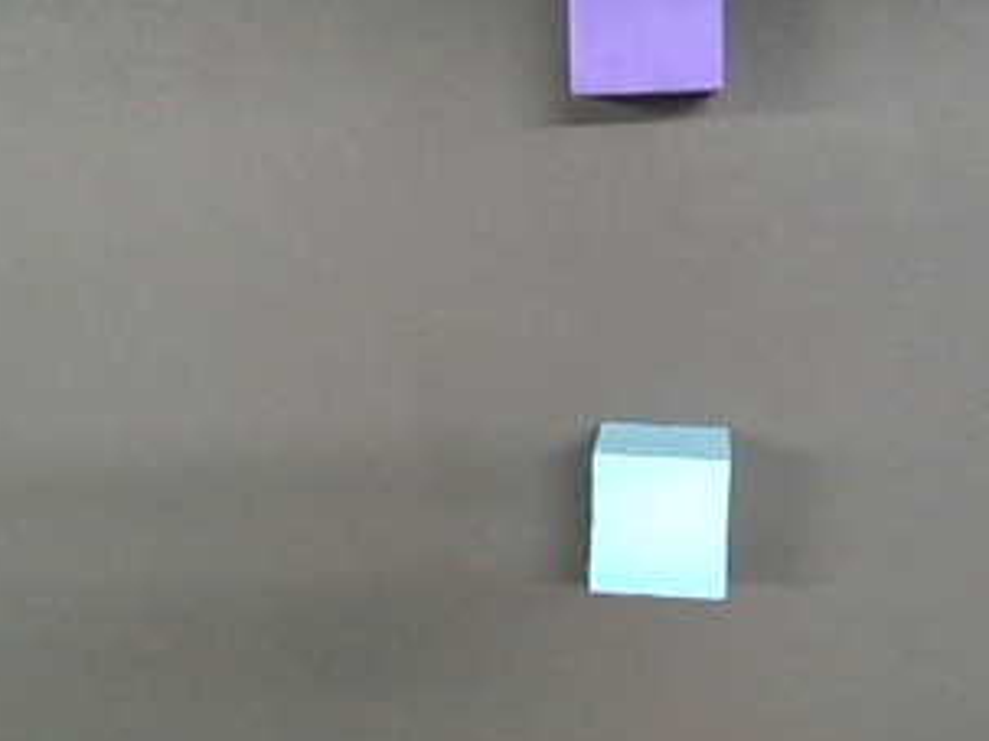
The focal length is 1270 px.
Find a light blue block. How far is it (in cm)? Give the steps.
Location: (660, 478)
Endpoints: (593, 508), (727, 513)
Span in pixels = √((727 - 593)² + (513 - 508)²) = 134 px
Actual span ≈ 5.7 cm
Depth = focal length × actual span / span in pixels = 1270 × 5.7 / 134 = 54.0 cm
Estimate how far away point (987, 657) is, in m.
0.591
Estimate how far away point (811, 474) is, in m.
0.587
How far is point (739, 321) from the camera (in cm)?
57.8
